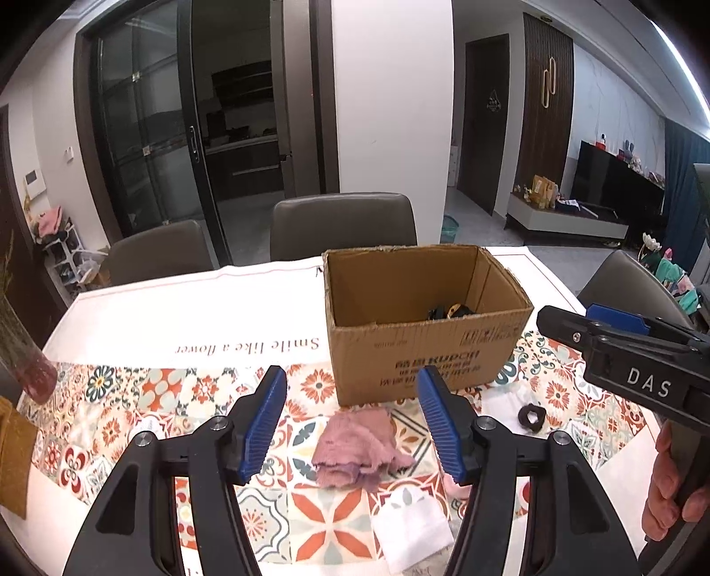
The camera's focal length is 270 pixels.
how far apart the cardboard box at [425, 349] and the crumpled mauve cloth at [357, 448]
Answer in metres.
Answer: 0.129 m
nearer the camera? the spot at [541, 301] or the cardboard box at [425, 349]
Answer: the cardboard box at [425, 349]
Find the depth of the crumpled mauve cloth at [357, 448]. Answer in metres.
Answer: 0.264 m
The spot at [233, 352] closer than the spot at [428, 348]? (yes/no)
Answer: no
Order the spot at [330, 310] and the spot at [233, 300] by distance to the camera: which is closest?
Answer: the spot at [330, 310]
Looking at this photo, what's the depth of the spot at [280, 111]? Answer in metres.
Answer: 1.193 m
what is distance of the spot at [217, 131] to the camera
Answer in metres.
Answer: 2.696 m
